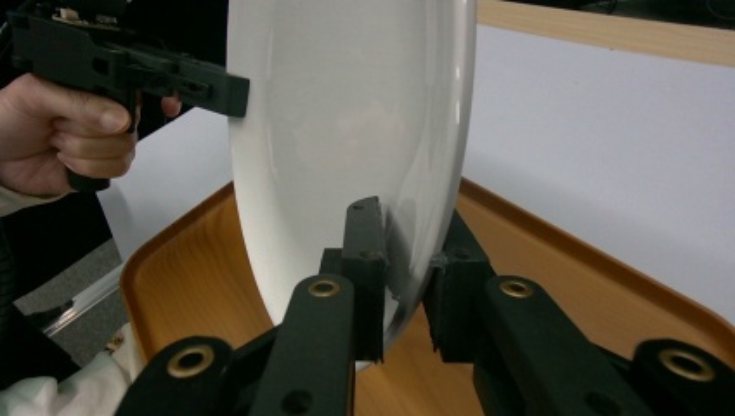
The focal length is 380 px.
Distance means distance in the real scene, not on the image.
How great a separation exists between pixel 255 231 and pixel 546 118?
273mm

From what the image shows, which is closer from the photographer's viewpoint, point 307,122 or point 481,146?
point 307,122

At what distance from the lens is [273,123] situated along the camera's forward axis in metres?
0.206

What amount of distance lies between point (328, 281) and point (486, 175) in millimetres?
267

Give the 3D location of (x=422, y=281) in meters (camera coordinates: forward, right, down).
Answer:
(0.082, 0.012, 0.016)

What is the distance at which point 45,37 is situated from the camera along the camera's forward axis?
0.654 ft

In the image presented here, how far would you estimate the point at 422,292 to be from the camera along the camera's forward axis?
0.275 ft

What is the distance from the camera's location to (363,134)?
126 millimetres

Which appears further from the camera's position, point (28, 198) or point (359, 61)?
point (28, 198)

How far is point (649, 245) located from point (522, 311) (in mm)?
233

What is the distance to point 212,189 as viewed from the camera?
0.401 m

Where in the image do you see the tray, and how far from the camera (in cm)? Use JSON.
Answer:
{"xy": [598, 278], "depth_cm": 23.0}

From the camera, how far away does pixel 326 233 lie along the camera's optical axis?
0.161 m

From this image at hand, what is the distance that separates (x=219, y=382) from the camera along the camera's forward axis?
5.1 centimetres

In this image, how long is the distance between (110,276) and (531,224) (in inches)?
60.45

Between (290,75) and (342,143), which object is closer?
(342,143)

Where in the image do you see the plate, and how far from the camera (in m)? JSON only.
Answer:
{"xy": [347, 130], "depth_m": 0.141}

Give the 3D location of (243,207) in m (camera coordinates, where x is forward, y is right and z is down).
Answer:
(0.220, -0.072, 0.000)

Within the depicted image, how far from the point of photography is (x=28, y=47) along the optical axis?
201mm
